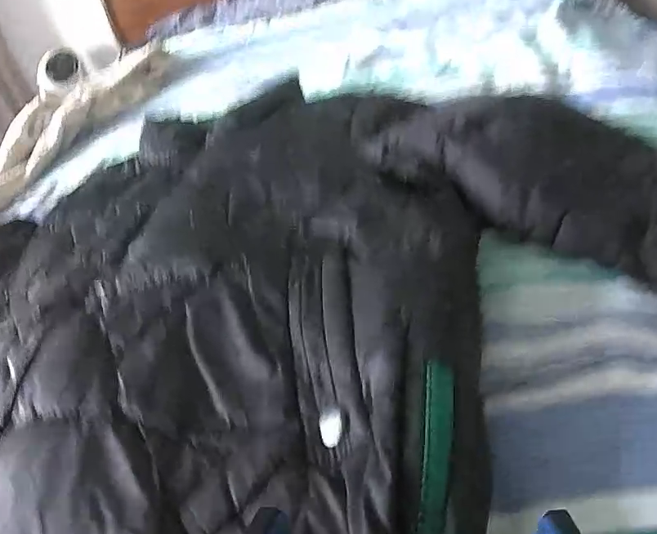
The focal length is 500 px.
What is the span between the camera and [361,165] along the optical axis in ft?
1.231

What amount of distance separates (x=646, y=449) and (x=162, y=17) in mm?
2060

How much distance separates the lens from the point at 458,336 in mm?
207

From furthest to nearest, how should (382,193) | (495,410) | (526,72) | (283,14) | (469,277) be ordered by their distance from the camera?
(283,14) > (526,72) > (382,193) > (469,277) > (495,410)

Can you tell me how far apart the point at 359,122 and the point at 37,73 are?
2045 mm

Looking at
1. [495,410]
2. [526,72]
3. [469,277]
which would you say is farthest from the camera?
[526,72]

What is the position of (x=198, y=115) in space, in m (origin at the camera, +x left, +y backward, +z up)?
(0.200, -0.717, 0.234)

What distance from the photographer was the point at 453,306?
0.722ft

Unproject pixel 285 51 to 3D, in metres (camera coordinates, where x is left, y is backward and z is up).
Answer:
(0.098, -0.929, 0.434)

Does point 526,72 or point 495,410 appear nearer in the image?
point 495,410

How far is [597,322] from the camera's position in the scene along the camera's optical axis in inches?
8.86

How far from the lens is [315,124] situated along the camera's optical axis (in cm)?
48.6

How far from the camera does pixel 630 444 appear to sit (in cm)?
16.6

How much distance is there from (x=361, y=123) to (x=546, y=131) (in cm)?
16.9

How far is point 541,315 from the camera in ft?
0.786

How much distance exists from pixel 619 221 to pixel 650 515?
0.601 ft

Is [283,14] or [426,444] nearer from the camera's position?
[426,444]

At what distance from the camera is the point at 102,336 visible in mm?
272

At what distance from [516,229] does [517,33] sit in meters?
0.543

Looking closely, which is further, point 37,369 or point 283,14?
point 283,14

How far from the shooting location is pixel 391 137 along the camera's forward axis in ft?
1.277

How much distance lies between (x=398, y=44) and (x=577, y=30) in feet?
0.931

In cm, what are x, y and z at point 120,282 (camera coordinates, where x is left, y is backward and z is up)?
(14.3, -32.2, -0.5)
